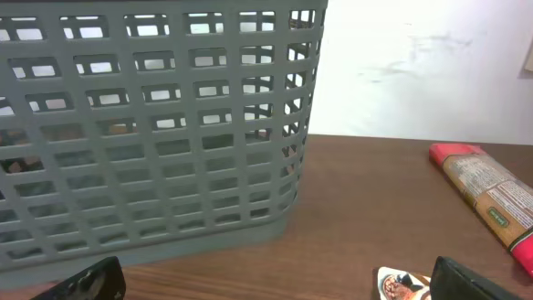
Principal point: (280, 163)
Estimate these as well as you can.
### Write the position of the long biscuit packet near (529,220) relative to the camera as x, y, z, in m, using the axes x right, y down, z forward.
(0.274, 0.063, 0.322)

